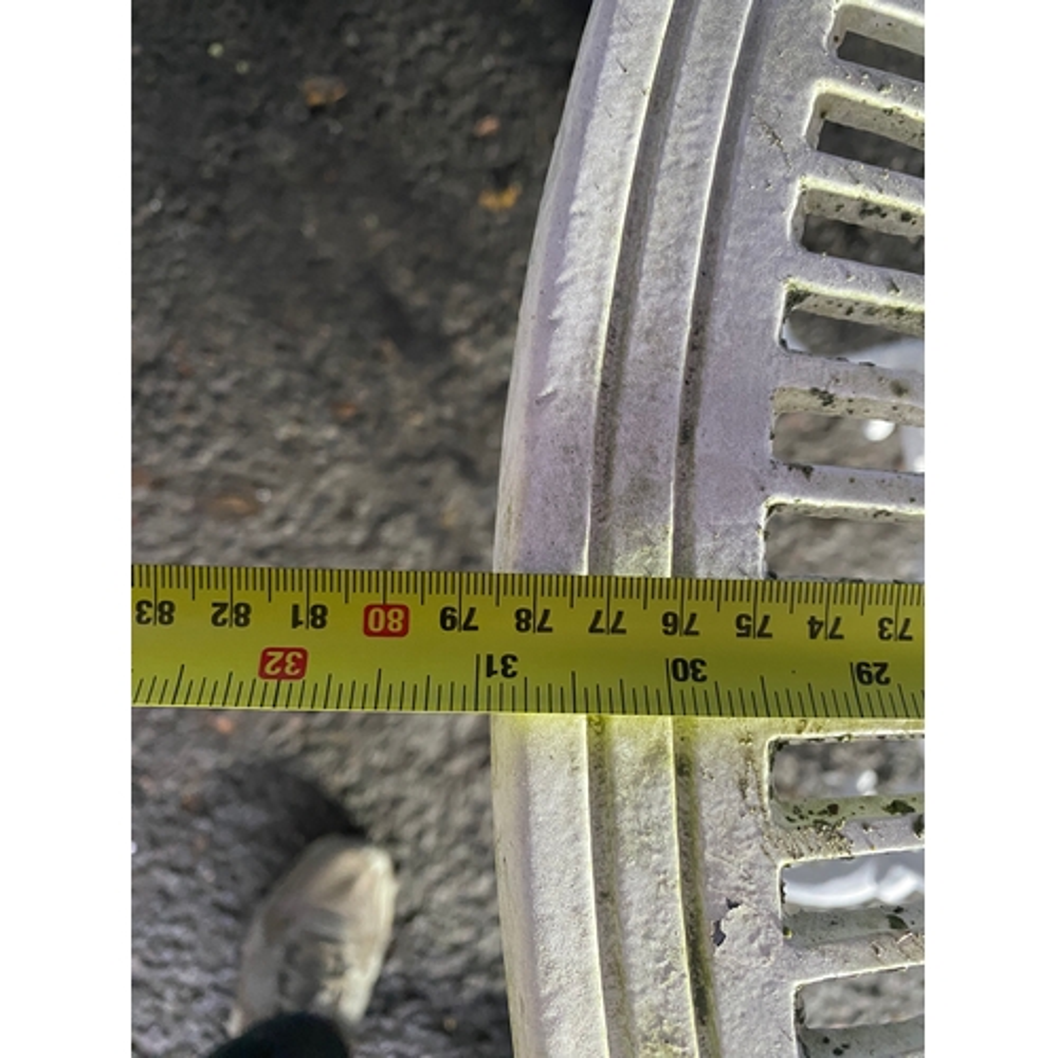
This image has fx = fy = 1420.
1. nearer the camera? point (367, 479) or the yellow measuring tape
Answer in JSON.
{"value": "yellow measuring tape"}
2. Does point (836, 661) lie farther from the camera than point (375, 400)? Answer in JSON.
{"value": false}
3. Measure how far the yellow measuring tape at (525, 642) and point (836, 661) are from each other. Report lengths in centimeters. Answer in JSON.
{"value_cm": 4.2}
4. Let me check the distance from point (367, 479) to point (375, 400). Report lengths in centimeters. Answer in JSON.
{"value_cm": 1.4}
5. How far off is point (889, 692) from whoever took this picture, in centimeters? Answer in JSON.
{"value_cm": 18.9}
